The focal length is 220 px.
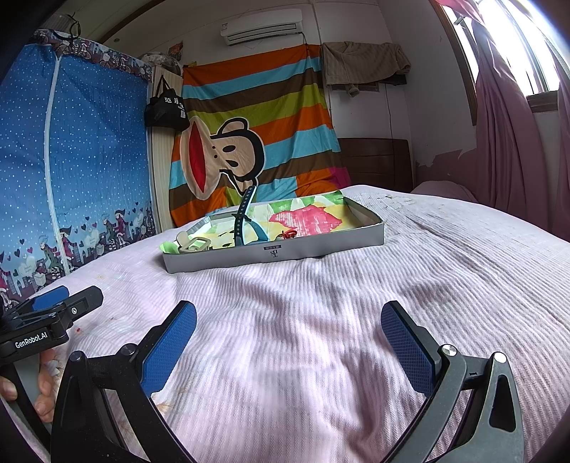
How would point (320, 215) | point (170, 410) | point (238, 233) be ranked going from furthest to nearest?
point (320, 215)
point (238, 233)
point (170, 410)

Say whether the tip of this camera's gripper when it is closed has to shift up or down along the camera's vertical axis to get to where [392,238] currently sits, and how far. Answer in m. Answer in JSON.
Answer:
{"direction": "up", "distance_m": 0.039}

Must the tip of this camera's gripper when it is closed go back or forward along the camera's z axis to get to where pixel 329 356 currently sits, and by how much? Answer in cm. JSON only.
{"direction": "forward", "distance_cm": 2.6}

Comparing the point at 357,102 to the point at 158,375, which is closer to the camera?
the point at 158,375

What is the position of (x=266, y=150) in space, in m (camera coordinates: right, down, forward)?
(-0.154, -0.698, 1.590)

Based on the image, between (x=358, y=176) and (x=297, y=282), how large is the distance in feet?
5.288

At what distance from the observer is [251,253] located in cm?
30.0

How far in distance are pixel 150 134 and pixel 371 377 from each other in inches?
65.38

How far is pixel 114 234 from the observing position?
2.804 feet

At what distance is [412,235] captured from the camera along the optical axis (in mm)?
289

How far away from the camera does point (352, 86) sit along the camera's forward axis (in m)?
1.423

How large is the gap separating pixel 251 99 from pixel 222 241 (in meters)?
1.639

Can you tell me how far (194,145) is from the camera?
146.0cm

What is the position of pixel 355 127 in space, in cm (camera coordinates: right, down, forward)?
(58.2, -95.0, 160.6)

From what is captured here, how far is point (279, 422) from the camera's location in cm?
10.0

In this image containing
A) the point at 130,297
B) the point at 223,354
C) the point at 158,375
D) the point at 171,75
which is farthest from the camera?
the point at 171,75

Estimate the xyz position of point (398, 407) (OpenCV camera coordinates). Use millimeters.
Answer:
(73, 109, 97)

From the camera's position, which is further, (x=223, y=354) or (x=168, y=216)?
(x=168, y=216)

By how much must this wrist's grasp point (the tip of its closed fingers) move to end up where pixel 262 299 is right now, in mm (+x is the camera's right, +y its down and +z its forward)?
(-27, 27, 98)

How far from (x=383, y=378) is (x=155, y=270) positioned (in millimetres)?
337

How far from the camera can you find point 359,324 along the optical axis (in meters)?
0.175

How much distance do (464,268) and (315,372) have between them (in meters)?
0.183

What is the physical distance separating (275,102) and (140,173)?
1.184 meters

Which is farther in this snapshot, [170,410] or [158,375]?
[170,410]

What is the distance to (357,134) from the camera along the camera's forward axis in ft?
5.298

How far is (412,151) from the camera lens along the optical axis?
1.557 meters

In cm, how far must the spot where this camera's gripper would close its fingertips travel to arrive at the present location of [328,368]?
6.7
